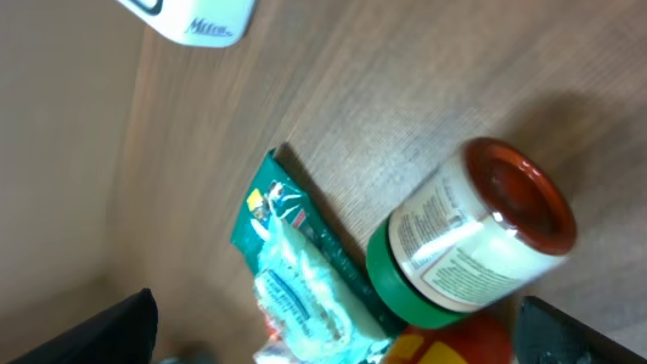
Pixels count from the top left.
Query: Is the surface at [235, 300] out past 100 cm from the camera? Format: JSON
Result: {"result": false}
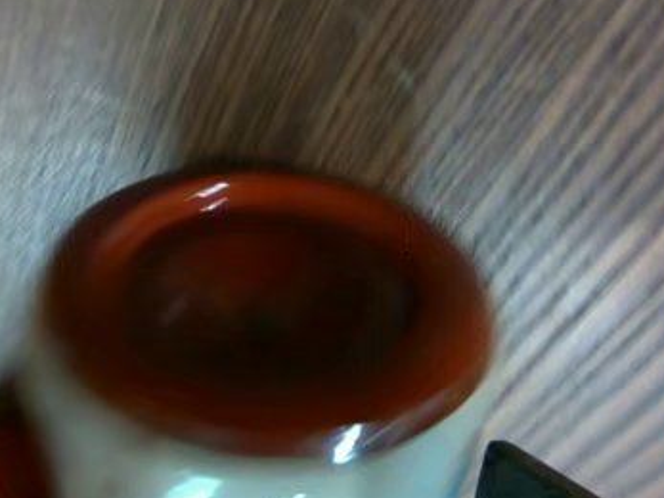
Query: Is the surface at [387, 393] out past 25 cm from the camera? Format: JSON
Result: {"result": false}
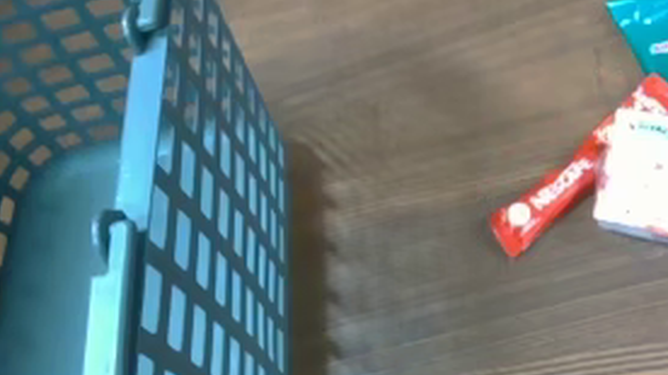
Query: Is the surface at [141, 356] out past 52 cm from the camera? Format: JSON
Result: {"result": false}
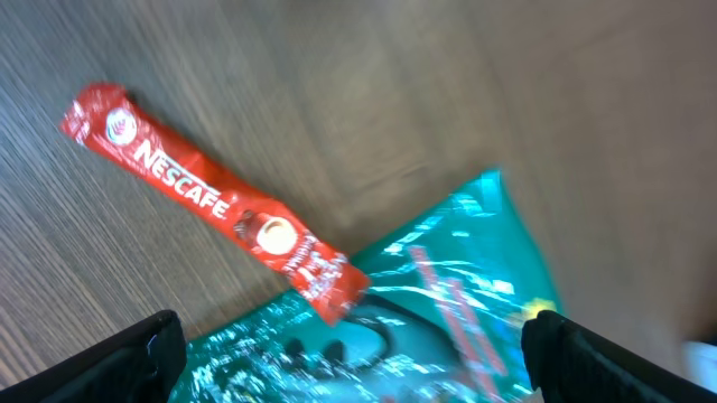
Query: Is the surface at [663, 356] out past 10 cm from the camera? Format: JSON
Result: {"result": true}
